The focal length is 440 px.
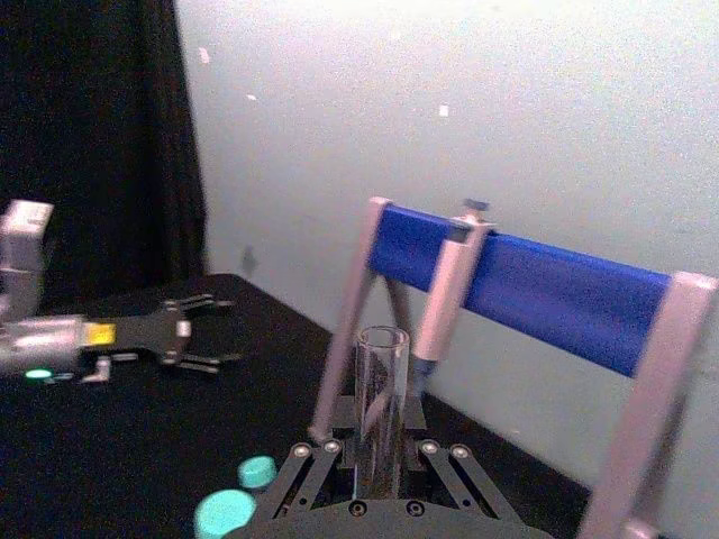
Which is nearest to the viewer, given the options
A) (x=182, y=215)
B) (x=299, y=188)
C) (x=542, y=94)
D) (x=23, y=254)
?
(x=23, y=254)

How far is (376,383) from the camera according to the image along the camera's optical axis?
0.137 metres

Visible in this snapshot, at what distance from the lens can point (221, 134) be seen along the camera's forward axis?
903 millimetres

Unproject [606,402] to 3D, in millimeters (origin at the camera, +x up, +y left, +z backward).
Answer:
(-129, -241, -425)

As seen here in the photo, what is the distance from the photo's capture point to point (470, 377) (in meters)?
0.544

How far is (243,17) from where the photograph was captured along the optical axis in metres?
0.759

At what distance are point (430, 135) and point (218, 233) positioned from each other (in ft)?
2.119

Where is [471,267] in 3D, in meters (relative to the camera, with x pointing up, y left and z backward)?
(0.002, -0.092, -0.355)

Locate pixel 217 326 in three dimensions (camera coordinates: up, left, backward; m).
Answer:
(-0.096, 0.237, -0.750)

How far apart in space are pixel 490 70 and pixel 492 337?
28.7cm

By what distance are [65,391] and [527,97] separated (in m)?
0.645

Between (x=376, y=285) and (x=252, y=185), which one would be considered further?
(x=252, y=185)

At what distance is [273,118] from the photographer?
0.754 metres

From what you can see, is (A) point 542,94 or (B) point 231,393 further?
(B) point 231,393

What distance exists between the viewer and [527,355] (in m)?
0.479

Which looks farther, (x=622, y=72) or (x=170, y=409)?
(x=170, y=409)

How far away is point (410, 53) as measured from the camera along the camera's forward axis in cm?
51.1

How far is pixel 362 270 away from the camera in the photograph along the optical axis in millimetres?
457

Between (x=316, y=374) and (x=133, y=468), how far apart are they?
25.3cm

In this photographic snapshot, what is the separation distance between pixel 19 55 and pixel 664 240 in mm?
1024

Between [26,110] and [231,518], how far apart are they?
0.888 m

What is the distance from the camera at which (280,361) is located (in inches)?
25.78

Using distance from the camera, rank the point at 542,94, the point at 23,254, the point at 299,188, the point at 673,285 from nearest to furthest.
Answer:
the point at 673,285 < the point at 23,254 < the point at 542,94 < the point at 299,188
